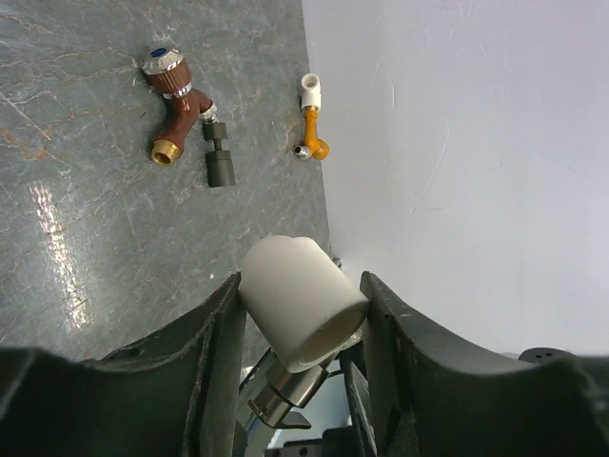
- Looking at this photo, is the elbow at pixel <303, 300> farther from the camera than the point at <159, 315>? True or false?
- false
- So how far away from us is the point at <379, 28> in this picture?
- 75.7 cm
- Distance of the elbow at pixel <303, 300> relative to the point at <102, 115>?
- 26.8 cm
- What's the distance to the point at <265, 51> from the camera position?
- 58.1 cm
- Now determine: the point at <400, 189> or the point at <583, 407>, which is farther from the camera?
- the point at <400, 189>
